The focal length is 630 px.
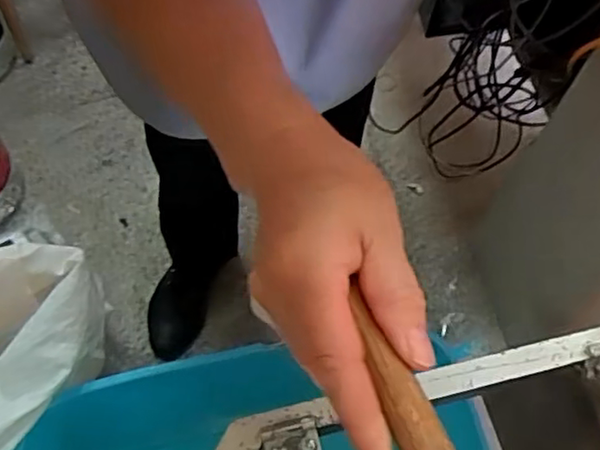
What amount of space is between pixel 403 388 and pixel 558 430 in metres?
0.224

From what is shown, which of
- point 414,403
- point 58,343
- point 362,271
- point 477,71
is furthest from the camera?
point 477,71

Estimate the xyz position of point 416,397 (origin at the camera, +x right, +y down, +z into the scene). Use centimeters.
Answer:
(4.0, 6.0, 21.7)

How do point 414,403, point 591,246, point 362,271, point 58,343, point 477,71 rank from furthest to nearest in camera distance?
point 477,71 → point 591,246 → point 58,343 → point 362,271 → point 414,403

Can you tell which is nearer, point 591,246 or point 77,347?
point 77,347

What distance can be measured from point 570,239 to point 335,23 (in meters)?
0.416

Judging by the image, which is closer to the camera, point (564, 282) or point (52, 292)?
point (52, 292)

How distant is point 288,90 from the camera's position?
0.289m

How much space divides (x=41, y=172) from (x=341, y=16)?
740 mm

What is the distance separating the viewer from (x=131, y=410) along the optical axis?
2.434 ft

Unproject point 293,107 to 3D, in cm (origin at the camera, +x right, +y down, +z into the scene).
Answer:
(-0.3, -5.2, 28.1)

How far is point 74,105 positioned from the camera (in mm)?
1198

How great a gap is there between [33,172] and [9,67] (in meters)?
0.217

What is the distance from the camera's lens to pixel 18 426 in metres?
0.610

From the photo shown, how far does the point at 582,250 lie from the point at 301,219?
65.4cm

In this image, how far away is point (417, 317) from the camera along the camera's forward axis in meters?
0.231

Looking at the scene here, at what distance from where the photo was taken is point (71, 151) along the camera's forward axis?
45.14 inches

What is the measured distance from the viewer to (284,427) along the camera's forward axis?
0.930ft

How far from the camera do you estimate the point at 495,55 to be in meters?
0.856

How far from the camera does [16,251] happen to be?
2.110 feet

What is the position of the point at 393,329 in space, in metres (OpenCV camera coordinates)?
(0.034, 0.038, 0.227)

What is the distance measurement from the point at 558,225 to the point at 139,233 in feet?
2.219

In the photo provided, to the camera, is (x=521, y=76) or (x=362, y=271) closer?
(x=362, y=271)
